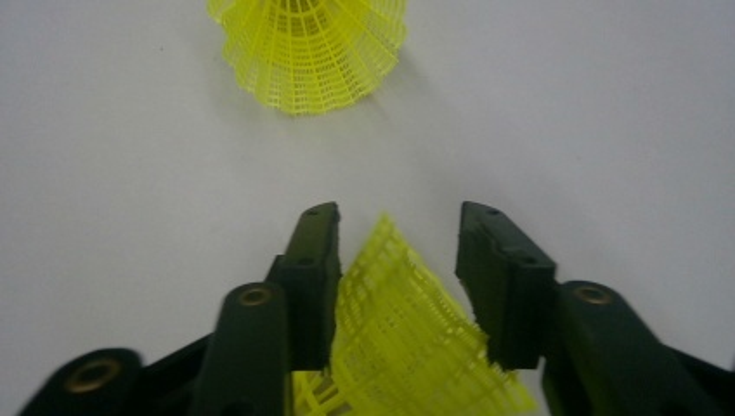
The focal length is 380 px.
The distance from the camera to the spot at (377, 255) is 128 millimetres.
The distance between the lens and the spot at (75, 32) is 172 millimetres.
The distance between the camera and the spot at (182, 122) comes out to 157 millimetres.
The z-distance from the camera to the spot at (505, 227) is 86 millimetres.
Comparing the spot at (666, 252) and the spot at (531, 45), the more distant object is the spot at (531, 45).
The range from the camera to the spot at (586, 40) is 180 millimetres.
